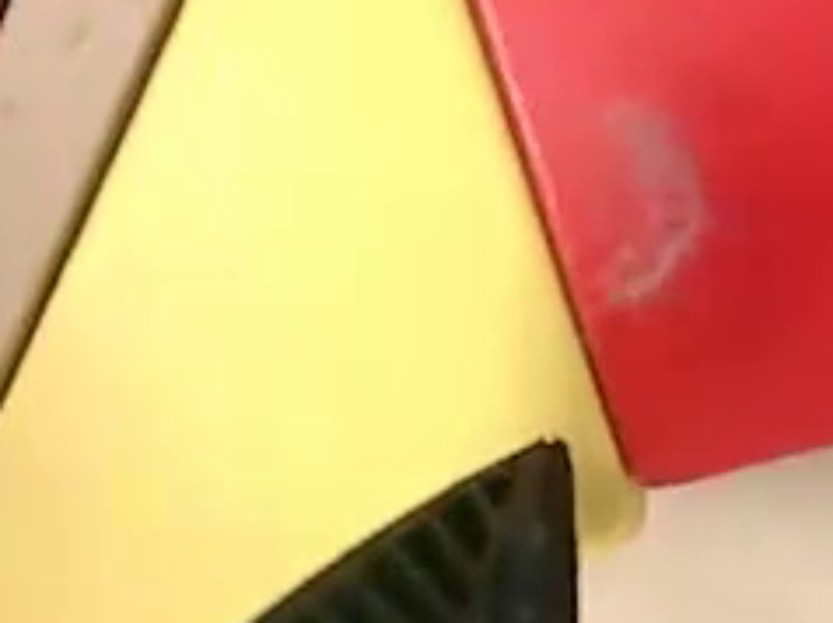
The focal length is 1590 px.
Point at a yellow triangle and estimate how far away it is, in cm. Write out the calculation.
Pixel: (302, 327)
Opposite edges: (102, 189), (603, 416)
Apparent span = √((603 − 102)² + (416 − 189)²) = 550 px
Real span ≈ 4.7 cm
Depth = focal length × real span / apparent span = 1590 × 4.7 / 550 = 13.6 cm
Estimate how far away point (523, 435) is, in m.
0.142
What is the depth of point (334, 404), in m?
0.142
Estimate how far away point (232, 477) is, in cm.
14.5
